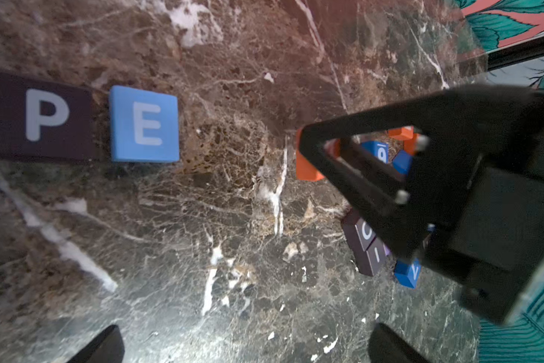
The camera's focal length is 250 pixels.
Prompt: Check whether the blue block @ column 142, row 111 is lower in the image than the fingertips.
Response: No.

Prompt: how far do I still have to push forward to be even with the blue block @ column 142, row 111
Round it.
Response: Roughly 6 cm ahead of the tips.

